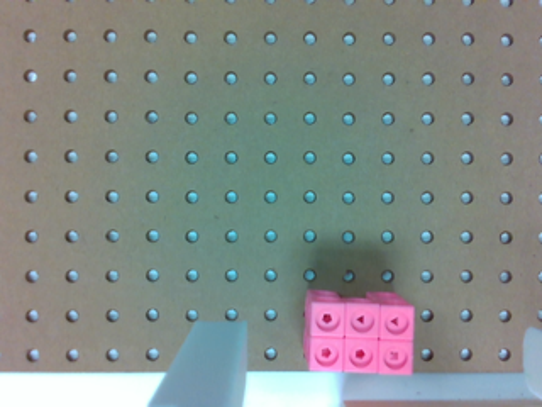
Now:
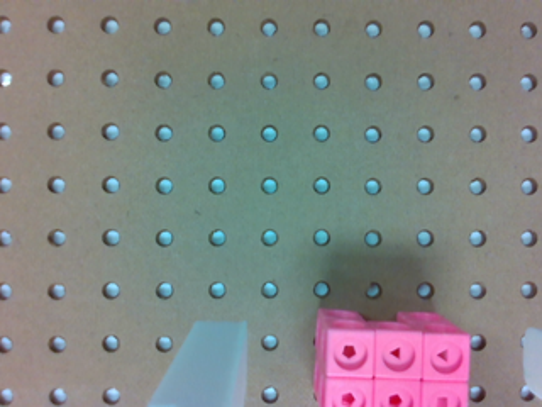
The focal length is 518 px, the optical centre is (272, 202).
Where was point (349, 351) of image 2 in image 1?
[327, 318]
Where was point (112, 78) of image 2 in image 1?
[153, 117]
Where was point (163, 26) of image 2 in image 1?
[190, 77]
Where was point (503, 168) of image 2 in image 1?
[447, 184]
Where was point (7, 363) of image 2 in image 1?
[74, 330]
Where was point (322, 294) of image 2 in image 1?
[310, 278]
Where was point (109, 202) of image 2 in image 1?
[151, 210]
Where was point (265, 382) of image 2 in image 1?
[266, 344]
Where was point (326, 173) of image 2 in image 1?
[313, 188]
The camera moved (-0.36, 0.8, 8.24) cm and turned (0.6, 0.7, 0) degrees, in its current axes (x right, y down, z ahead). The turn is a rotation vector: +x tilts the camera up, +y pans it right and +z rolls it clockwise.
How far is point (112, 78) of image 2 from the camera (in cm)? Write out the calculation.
Same point in image 1: (153, 117)
Lens distortion: small
Corrected for the turn = (153, 117) rotated by (-0.6, -0.7, 0) degrees = (147, 122)
Parallax in y = 122 - 78 = 44 px
Pixels from centre = 122 - 202 = -80 px
Depth = (focal length * move down - pixels from centre * move ahead) / parallax = (518 * 0.8 - (-80) * 8.24) / 44 = (414.4 - (-659.2)) / 44 = 1073.6 / 44 = 24.4 cm
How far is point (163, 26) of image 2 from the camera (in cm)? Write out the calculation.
Same point in image 1: (190, 77)
Lens distortion: small
Corrected for the turn = (190, 77) rotated by (-0.6, -0.7, 0) degrees = (184, 82)
Parallax in y = 82 - 26 = 56 px
Pixels from centre = 82 - 202 = -120 px
Depth = (focal length * move down - pixels from centre * move ahead) / parallax = (518 * 0.8 - (-120) * 8.24) / 56 = (414.4 - (-988.8)) / 56 = 1403.2 / 56 = 25.1 cm
